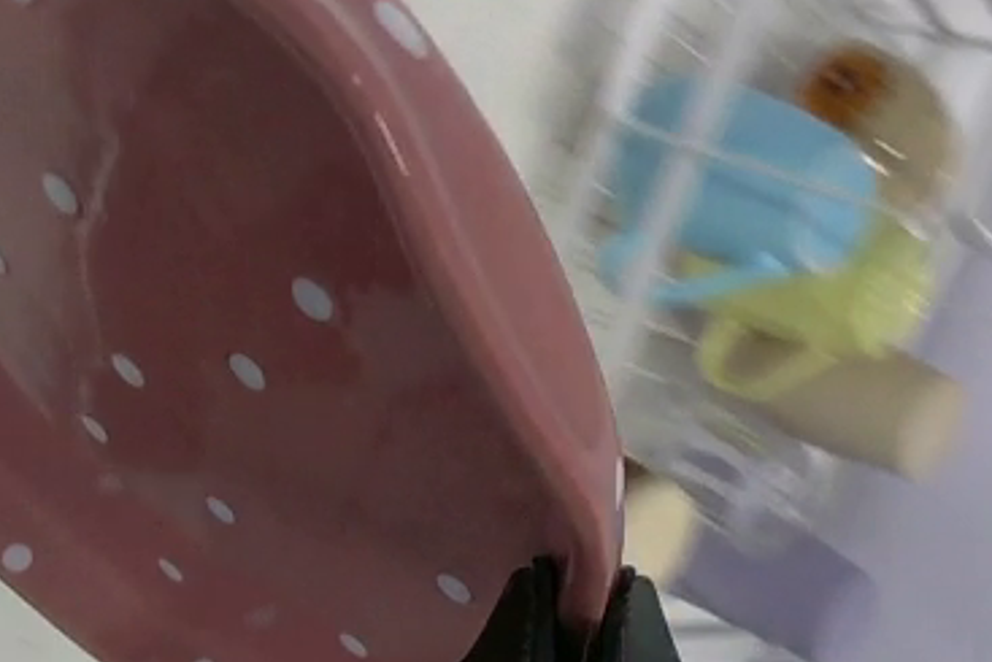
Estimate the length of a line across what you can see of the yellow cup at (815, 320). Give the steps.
Actual size ≈ 13.9 cm
Endpoints: (703, 377), (932, 261)
Apparent size = √((932 − 703)² + (377 − 261)²) = 257 px
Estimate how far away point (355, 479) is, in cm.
15.8
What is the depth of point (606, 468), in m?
0.130
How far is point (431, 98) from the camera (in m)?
0.106
